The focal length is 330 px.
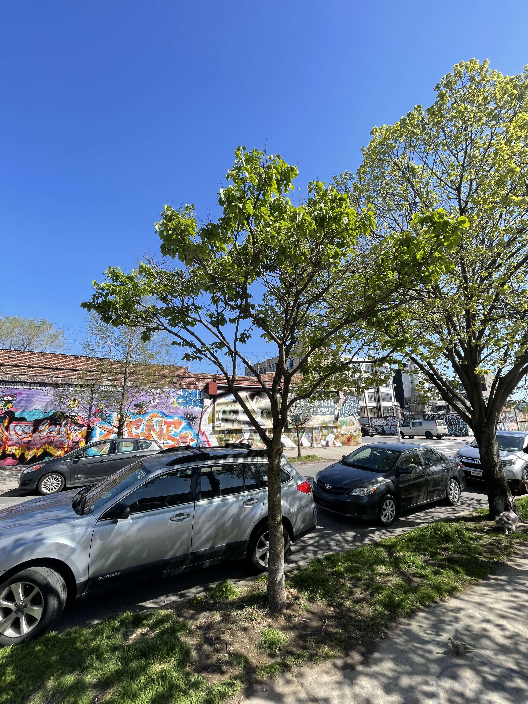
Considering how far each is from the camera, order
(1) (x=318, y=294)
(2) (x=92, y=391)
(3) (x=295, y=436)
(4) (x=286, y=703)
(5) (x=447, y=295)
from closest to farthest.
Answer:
(4) (x=286, y=703), (1) (x=318, y=294), (5) (x=447, y=295), (2) (x=92, y=391), (3) (x=295, y=436)

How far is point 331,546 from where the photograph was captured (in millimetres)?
5645

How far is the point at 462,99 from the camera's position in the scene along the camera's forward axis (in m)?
6.95

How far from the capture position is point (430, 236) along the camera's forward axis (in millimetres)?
3645

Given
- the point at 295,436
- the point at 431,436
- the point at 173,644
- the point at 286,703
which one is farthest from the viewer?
the point at 431,436

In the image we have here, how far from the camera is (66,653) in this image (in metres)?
2.83

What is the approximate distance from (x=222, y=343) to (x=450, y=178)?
6378 mm

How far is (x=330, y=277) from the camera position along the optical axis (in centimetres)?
526

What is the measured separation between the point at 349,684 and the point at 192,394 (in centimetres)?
1744

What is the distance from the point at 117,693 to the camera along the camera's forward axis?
241 cm

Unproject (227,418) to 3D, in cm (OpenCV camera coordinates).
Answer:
(-222, 404, 2027)

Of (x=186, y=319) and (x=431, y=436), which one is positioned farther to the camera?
(x=431, y=436)

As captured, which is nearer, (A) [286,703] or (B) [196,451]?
(A) [286,703]

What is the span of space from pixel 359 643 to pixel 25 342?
32.2m

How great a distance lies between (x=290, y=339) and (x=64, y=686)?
3780 millimetres

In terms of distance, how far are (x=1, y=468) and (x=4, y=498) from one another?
641cm

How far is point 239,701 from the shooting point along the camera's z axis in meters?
2.40

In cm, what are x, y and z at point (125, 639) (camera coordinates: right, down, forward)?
(-127, 263, 303)

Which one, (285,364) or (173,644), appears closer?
(173,644)

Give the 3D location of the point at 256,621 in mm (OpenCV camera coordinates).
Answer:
(-71, 2714, 3334)

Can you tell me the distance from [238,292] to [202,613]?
3681mm

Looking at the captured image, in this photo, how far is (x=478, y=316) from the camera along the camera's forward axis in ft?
22.7

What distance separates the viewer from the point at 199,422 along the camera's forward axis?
19.3 meters
